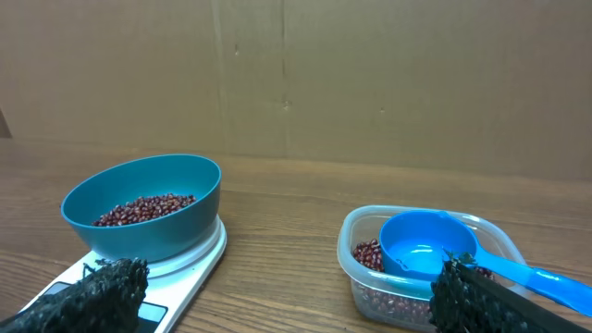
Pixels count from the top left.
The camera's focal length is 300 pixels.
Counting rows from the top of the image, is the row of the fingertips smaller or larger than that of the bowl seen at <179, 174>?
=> larger
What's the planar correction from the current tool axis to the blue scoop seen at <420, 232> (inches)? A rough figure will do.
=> right: 5, down: 5
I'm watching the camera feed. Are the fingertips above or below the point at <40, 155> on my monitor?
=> below
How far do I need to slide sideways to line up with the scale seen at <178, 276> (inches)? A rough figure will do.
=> left: 5
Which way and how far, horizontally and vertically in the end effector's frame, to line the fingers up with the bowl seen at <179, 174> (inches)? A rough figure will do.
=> left: 6, down: 5
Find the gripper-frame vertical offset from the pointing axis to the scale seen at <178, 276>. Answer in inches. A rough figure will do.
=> down: 7
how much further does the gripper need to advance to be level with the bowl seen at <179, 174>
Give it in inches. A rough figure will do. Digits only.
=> 12
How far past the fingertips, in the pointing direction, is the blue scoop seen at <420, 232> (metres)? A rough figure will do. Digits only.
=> 0.20
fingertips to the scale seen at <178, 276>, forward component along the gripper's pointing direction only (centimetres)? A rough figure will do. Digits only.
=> 17
